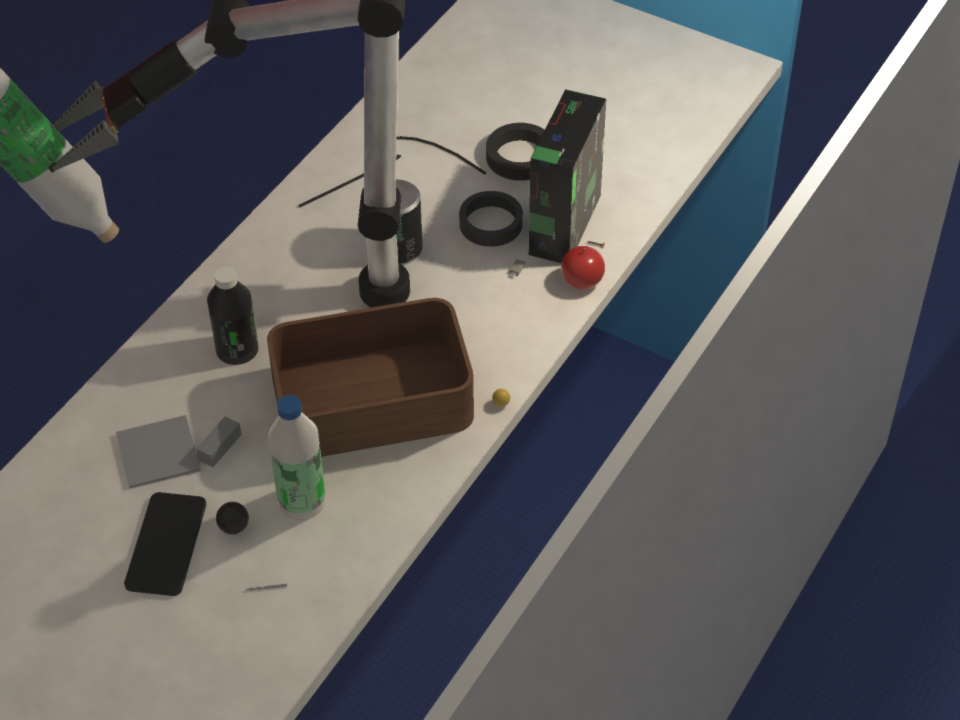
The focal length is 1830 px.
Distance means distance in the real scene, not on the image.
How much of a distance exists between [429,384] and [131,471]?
42.4cm

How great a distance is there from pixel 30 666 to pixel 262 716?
30.0cm

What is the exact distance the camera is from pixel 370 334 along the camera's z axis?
2.563 metres

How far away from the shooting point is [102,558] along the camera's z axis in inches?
93.06

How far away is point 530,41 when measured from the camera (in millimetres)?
3045

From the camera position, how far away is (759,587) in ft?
9.524

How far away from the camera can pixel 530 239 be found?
8.830 ft

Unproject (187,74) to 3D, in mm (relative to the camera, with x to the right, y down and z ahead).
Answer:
(-390, -381, 2445)

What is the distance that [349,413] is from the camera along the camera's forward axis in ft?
7.927

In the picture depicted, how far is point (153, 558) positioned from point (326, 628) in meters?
0.249

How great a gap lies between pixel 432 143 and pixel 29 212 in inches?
55.76

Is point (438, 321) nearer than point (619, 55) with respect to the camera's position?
Yes

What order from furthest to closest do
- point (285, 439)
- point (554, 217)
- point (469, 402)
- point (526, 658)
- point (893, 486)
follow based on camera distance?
point (893, 486)
point (554, 217)
point (469, 402)
point (285, 439)
point (526, 658)

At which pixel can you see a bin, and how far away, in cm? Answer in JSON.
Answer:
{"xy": [376, 374], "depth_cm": 256.3}

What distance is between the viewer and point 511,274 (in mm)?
2685

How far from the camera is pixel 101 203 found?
252.6cm

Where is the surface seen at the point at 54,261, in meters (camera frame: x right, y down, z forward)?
(-0.899, -0.208, 3.869)

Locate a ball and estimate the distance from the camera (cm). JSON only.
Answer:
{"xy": [501, 397], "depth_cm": 250.8}

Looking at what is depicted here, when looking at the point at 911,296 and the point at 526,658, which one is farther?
the point at 911,296
